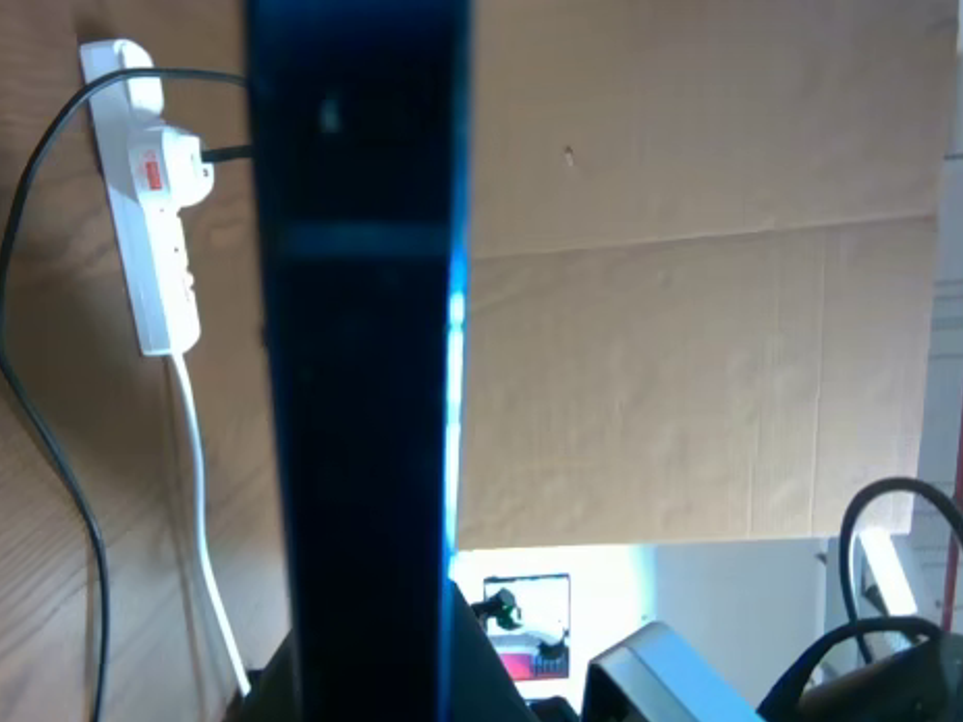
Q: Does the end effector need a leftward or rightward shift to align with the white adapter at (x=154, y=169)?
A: left
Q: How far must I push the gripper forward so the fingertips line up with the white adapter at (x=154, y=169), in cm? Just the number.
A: 36.4
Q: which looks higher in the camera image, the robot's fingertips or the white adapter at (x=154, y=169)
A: the white adapter at (x=154, y=169)
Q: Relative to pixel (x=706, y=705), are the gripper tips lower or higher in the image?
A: higher
